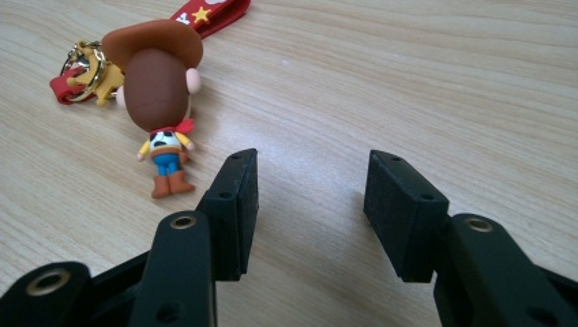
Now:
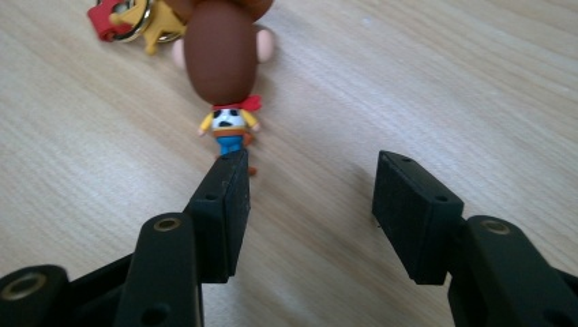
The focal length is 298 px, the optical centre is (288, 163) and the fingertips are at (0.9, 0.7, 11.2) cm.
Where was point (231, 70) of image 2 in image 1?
[161, 95]
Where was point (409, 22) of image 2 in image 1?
[320, 57]
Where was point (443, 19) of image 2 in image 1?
[347, 52]
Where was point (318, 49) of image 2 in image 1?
[246, 86]
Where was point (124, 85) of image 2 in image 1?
[77, 135]
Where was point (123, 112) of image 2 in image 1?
[73, 156]
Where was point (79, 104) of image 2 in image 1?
[33, 155]
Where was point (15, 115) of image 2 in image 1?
out of view
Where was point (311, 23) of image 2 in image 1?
[240, 69]
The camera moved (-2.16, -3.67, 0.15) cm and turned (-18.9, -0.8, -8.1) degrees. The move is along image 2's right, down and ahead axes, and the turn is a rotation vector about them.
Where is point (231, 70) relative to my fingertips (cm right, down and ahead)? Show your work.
Match in image 1: (161, 95)
Lens distortion: small
Without the rotation = (161, 95) rotated by (18.9, 0.8, 8.1) degrees = (166, -41)
Disparity in y = -41 - 70 = -111 px
Pixels from centre = -41 - 163 = -204 px
Depth = (focal length * move down - pixels from centre * move ahead) / disparity = (298 * (-3.67) - (-204) * 0.15) / (-111) = (-1093.66 - (-30.6)) / (-111) = -1063.06 / (-111) = 9.6 cm
Right of the camera = (x - centre x) * depth / focal length = (231 - 288) * 9.6 / 298 = -1.8 cm
Down from the camera = (y - centre y) * depth / focal length = (70 - 163) * 9.6 / 298 = -3.0 cm
Offset = (right, down, depth) - fingertips = (-1.8, -3.0, 9.6) - (0.9, 0.7, 11.2) = (-2.7, -3.7, -1.6) cm
If I closed now, would that point be between the fingertips? no
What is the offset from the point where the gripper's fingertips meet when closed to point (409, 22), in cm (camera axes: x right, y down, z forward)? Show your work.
Match in image 1: (320, 57)
Lens distortion: small
Without the rotation = (320, 57) rotated by (18.9, 0.8, 8.1) degrees = (357, -66)
Disparity in y = -66 - 22 = -88 px
Pixels from centre = -66 - 163 = -229 px
Depth = (focal length * move down - pixels from centre * move ahead) / disparity = (298 * (-3.67) - (-229) * 0.15) / (-88) = (-1093.66 - (-34.35)) / (-88) = -1059.31 / (-88) = 12.0 cm
Right of the camera = (x - centre x) * depth / focal length = (409 - 288) * 12.0 / 298 = 4.9 cm
Down from the camera = (y - centre y) * depth / focal length = (22 - 163) * 12.0 / 298 = -5.7 cm
Offset = (right, down, depth) - fingertips = (4.9, -5.7, 12.0) - (0.9, 0.7, 11.2) = (4.0, -6.4, 0.8) cm
If I closed now, would that point be between the fingertips? no
